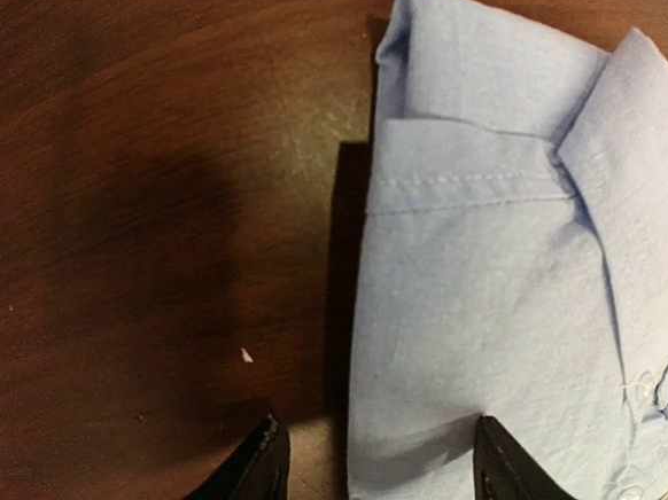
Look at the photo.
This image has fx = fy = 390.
> What's the along-axis gap between the gripper tips and the blue cloth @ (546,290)? Use centimetres.
approx. 1.4 centimetres
> Do you need to move left to be aligned with the blue cloth?
nope
> Robot, how far up or down in your own frame do you need to shift to line up with the blue cloth? Use centimetres.
up 3.7 centimetres
